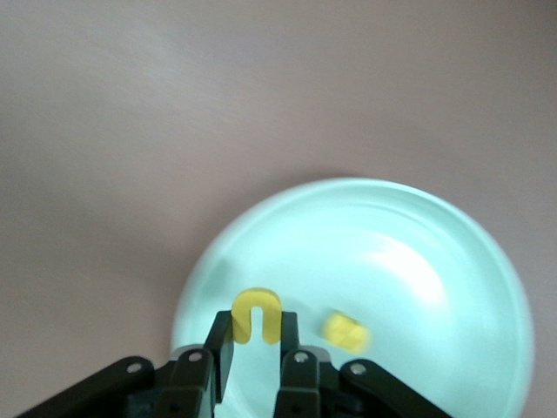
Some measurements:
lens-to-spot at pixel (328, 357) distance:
133 mm.
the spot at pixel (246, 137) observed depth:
206 mm.
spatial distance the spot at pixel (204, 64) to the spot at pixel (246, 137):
50 mm.
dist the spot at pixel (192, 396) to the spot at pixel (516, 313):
195 mm.
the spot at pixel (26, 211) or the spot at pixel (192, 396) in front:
The spot at pixel (192, 396).
